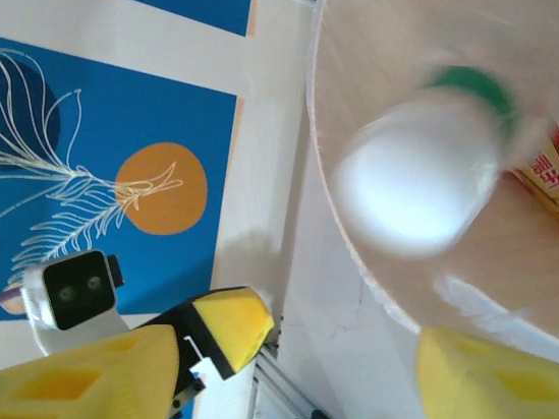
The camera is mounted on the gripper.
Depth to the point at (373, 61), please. roughly 226 mm
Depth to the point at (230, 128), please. roughly 744 mm
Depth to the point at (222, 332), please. roughly 290 mm
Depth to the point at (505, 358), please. roughly 73 mm
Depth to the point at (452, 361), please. roughly 74 mm
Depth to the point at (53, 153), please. roughly 610 mm
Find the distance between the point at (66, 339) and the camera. roughly 241 mm
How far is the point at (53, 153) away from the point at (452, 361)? roughly 664 mm
